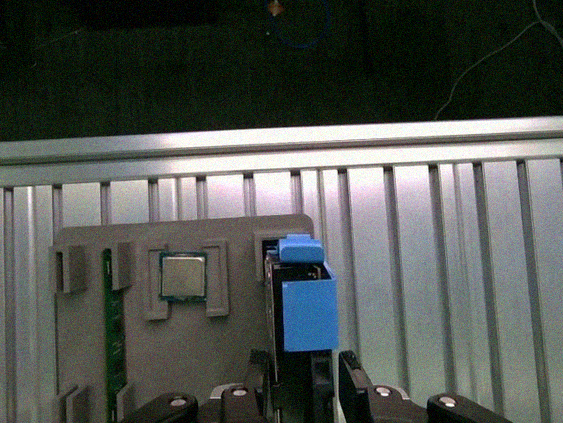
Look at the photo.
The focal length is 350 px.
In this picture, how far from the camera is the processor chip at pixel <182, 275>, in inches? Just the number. 10.4
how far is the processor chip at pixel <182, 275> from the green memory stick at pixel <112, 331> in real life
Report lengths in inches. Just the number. 2.5
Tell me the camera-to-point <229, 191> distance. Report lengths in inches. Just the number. 11.4
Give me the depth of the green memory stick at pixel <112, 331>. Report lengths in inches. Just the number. 10.0
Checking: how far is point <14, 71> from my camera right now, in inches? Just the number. 42.7
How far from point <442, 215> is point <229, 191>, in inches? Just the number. 7.1
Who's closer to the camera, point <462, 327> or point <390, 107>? point <462, 327>
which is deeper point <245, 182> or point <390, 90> point <390, 90>
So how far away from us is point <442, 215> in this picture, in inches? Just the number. 11.7
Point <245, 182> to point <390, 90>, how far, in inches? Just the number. 39.3
